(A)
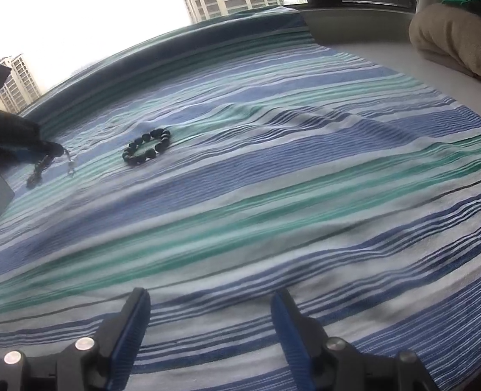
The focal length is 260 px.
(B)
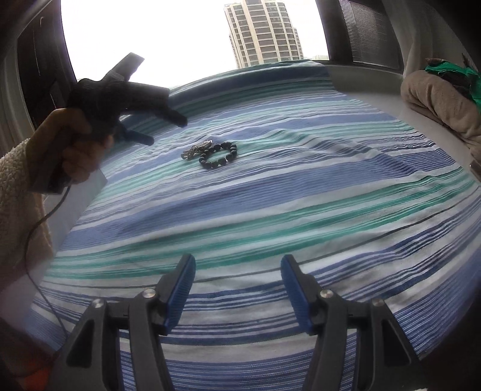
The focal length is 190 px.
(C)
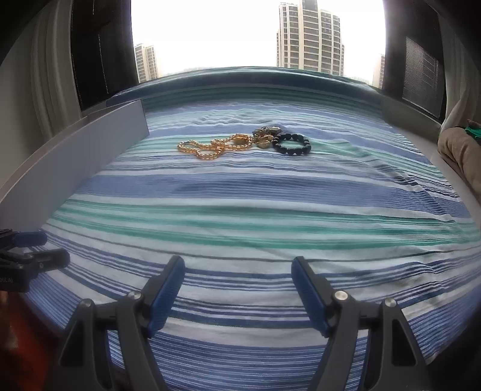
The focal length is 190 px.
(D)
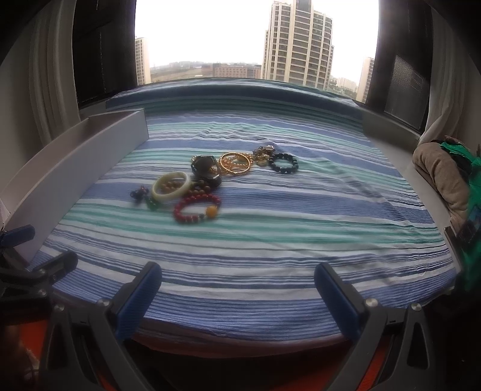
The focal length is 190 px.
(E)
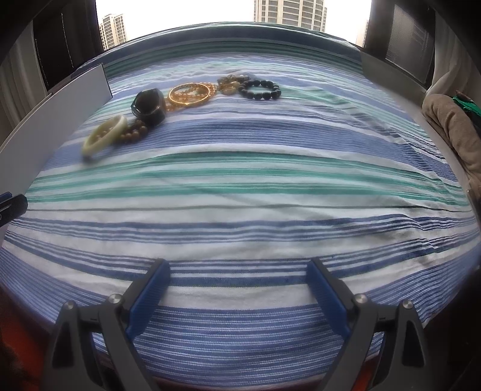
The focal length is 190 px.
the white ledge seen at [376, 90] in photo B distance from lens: 0.607 m
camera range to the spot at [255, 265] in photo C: 0.153 m
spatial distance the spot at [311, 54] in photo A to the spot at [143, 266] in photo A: 0.611 m
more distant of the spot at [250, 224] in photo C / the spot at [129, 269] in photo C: the spot at [250, 224] in photo C
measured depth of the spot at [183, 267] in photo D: 0.214 m
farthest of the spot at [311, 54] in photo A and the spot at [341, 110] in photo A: the spot at [311, 54] in photo A
